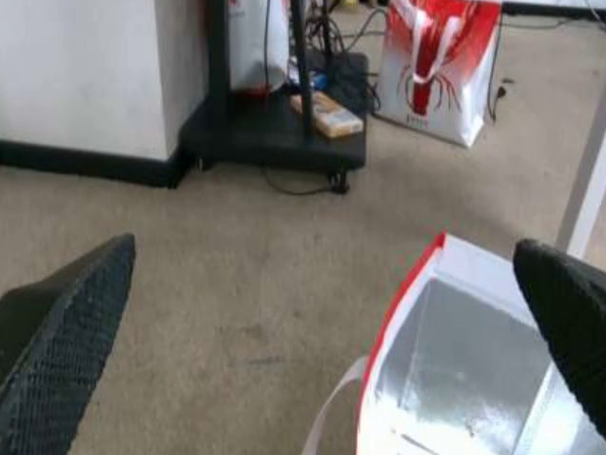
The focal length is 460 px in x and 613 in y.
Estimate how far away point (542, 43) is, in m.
2.13
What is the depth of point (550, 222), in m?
0.96
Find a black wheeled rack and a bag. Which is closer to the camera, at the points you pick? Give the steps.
Black wheeled rack: pixel (239, 128), depth ≈ 103.9 cm
Bag: pixel (441, 21), depth ≈ 114.3 cm
Comparison: 103.9 < 114.3
Closer: black wheeled rack
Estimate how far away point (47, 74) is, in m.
0.94
